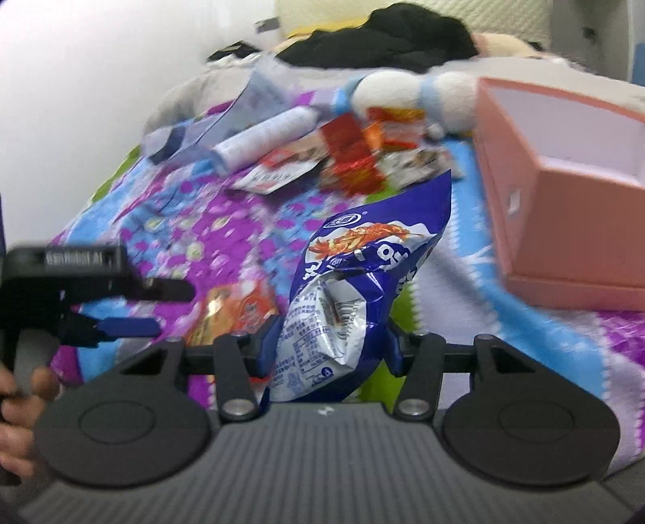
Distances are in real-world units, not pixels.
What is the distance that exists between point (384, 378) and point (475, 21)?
204.8 centimetres

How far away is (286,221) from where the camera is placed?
0.335m

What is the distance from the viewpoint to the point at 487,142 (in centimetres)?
29.9

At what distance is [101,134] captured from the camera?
0.930 m

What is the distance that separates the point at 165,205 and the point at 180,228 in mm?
70

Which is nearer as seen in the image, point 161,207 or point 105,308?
point 105,308

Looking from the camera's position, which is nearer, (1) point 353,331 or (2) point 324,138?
(1) point 353,331

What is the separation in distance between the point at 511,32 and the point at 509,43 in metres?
0.789

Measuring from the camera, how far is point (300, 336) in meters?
0.114

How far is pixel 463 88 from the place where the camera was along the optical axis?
0.379m

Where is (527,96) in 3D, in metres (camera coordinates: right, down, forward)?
(0.295, -0.224, 0.325)

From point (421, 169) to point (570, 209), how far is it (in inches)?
8.47

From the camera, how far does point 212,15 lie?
152.4 cm

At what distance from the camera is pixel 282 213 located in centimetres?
34.8

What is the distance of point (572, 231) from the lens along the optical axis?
0.480ft

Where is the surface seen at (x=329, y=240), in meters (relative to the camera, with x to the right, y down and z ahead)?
(0.001, -0.004, 0.151)

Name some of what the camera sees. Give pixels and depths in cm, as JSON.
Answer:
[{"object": "blue snack bag", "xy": [351, 290], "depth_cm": 12.0}, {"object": "pink box", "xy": [573, 202], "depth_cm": 13.5}]

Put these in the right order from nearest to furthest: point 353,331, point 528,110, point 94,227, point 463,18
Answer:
point 353,331, point 528,110, point 94,227, point 463,18
